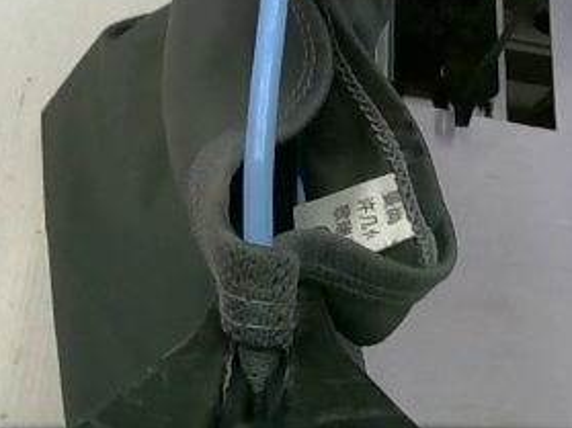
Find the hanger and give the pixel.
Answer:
(263,17)

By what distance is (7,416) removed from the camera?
0.40 metres

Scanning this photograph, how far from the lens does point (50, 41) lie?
46.7cm

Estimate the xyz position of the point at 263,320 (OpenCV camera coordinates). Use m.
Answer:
(-0.003, 0.015, 0.116)

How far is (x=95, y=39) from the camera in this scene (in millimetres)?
430

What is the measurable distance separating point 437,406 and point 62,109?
0.853 feet

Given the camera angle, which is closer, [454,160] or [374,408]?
[374,408]

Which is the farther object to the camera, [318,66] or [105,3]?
[105,3]

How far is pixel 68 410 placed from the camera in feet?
1.31

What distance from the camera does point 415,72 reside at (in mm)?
502

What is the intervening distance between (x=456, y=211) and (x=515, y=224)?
0.129 ft

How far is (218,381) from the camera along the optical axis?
0.316 ft

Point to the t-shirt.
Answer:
(138, 265)

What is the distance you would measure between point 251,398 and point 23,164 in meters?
0.38

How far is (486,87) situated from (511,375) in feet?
0.60

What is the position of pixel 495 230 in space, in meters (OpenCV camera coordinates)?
(0.126, 0.010, 0.483)

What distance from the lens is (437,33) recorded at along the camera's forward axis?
0.51 meters

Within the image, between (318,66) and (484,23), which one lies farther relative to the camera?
(484,23)

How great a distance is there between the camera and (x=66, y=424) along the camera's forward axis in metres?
0.40
